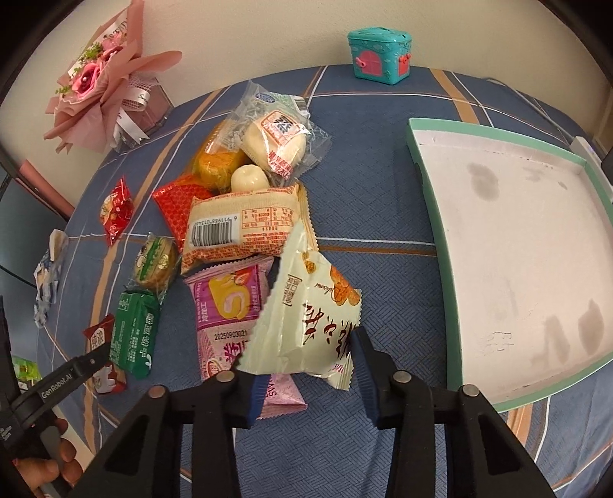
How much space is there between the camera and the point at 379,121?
209mm

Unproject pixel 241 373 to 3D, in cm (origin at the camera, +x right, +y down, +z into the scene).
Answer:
(-2.7, 3.9, 8.1)

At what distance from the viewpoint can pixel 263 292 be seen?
138mm

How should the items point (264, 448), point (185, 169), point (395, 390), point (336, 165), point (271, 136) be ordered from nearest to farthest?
point (395, 390) < point (264, 448) < point (271, 136) < point (336, 165) < point (185, 169)

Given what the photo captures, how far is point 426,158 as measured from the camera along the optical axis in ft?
0.579

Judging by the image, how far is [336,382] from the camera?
0.115 metres

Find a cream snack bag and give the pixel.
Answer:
(307, 326)

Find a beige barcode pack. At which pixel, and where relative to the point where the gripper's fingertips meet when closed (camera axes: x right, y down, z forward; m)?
(241, 226), offset (-0.045, -0.064, 0.014)

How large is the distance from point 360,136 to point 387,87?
136 millimetres

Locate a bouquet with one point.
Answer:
(104, 81)

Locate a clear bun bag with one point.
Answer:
(276, 134)

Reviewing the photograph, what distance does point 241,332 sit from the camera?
121 millimetres

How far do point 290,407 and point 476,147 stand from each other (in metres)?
0.273

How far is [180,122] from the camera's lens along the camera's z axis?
0.334 metres

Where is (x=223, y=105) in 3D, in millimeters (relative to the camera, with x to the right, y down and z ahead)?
(-149, -282, 311)

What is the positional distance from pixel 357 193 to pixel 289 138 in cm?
7.2

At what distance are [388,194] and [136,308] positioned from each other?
227mm

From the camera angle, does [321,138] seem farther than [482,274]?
Yes

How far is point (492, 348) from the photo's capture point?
113mm

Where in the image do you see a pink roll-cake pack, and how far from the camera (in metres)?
[226,310], 0.126 metres

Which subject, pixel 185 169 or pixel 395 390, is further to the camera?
pixel 185 169

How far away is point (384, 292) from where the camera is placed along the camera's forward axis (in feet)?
0.478
